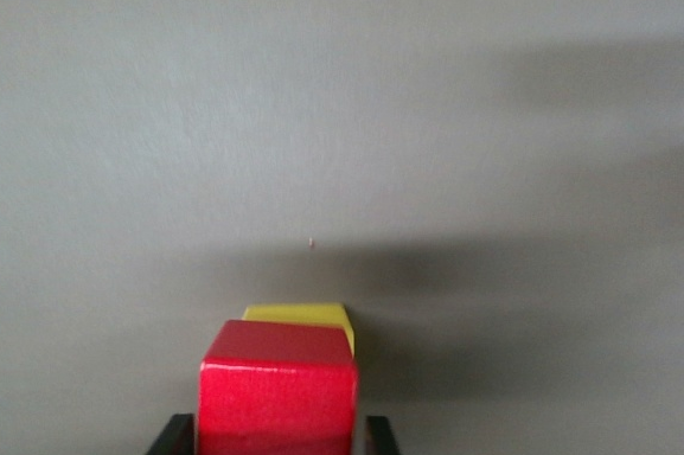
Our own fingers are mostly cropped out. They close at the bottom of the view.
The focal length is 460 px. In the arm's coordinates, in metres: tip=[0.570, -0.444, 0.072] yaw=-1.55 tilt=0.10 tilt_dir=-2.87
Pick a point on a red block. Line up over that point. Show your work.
Red block: pixel (277, 418)
Spot straight below the gripper: (279, 438)
Gap right in the picture ≈ 0.000 m
Gap up in the picture ≈ 0.016 m
Picture right, in the arm's axes = (cos(yaw), sin(yaw)) = (cos(-1.55), sin(-1.55)) = (0.021, -1.000)
Picture up, in the arm's axes = (-sin(yaw), cos(yaw)) = (1.000, 0.021)
Move = gap right × picture right + gap up × picture up = 0.000 × (0.021, -1.000) + 0.016 × (1.000, 0.021) = (0.016, 0.000) m
New position = tip + move = (0.570, -0.444) + (0.016, 0.000) = (0.586, -0.444) m
Length of the move = √(0.016² + 0.000²) = 0.016 m
Lined up already (within 0.02 m)? 0.016 < 0.02, so yes
